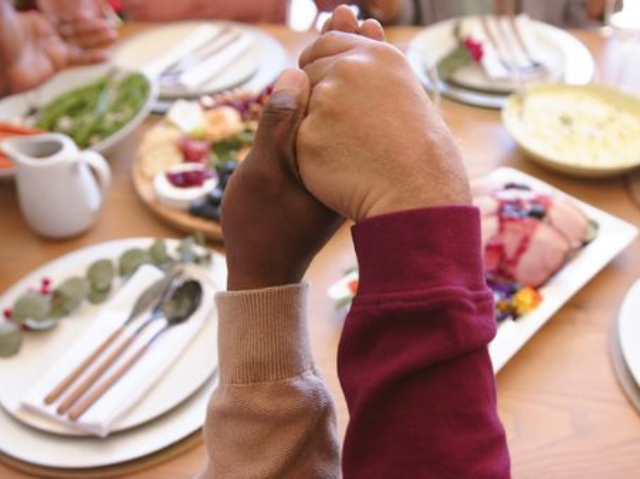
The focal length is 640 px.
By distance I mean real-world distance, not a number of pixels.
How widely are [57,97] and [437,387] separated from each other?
108 centimetres

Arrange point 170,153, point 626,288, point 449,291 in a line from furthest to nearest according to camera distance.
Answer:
1. point 170,153
2. point 626,288
3. point 449,291

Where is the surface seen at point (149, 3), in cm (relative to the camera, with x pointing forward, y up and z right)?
(180, 65, -47)

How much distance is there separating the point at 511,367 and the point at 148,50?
1071 millimetres

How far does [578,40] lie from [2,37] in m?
1.15

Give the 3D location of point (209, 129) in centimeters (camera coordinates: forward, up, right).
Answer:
(115, 19, -19)

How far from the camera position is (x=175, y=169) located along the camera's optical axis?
41.3 inches

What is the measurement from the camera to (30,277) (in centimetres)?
89

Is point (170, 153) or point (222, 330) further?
point (170, 153)

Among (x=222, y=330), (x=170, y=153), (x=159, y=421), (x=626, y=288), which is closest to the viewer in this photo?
(x=222, y=330)

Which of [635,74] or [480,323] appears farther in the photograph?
[635,74]

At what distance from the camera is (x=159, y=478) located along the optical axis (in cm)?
67

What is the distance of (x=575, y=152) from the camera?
41.2 inches

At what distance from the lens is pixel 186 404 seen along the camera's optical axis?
2.36 feet

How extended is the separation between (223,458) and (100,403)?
22 centimetres

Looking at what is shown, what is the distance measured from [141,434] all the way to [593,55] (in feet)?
3.90

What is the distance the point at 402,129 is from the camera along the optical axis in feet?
1.54

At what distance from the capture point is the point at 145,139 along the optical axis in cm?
115

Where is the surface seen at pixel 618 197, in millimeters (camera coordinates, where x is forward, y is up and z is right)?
(1003, 68, 485)

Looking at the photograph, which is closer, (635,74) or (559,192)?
(559,192)

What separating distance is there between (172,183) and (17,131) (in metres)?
0.32

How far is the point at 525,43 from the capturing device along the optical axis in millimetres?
1346

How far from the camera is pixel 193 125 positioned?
1.17 m
